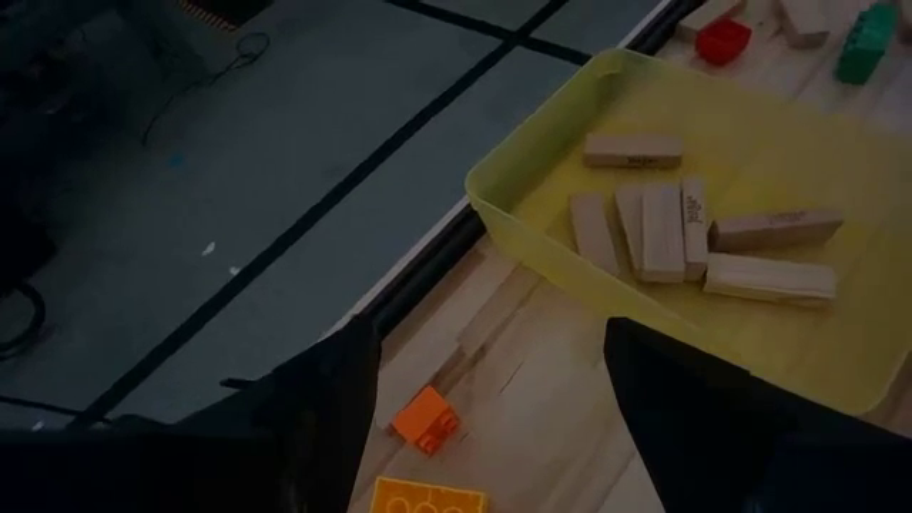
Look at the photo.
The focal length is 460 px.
**Question:** To drag the plain tan wooden block @ (x=663, y=230) across to the wooden Jenga block @ (x=641, y=150), does it go up or down in the image?
**Answer:** Up.

**Question:** Are the parallel jaws to the right of the plain tan wooden block @ (x=663, y=230)?
**Answer:** No.

**Question:** In the camera image, which side of the wooden Jenga block @ (x=641, y=150) is the hand on: right or left?
**Answer:** Left.

**Question:** Say the robot moves its gripper 0.1 m forward in the direction it's pointing. Would the fingertips end up short of where they'd be level with the plain tan wooden block @ (x=663, y=230)?
**Answer:** Yes.

**Question:** Looking at this image, if the gripper moves 0.1 m forward, will the fingertips travel beyond the wooden Jenga block @ (x=641, y=150)?
**Answer:** No.

